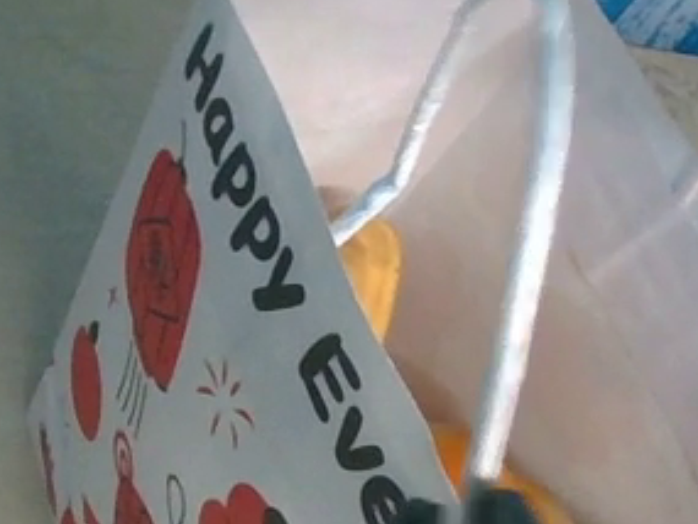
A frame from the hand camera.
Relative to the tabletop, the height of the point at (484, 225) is 17.8 cm.
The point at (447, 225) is 16.2 cm above the tabletop.
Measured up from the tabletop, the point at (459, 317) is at 14.2 cm.
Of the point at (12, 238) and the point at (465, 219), the point at (12, 238) is lower.
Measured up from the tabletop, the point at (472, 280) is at 15.8 cm.
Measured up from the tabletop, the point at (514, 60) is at 23.2 cm.
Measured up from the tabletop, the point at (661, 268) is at 23.5 cm.
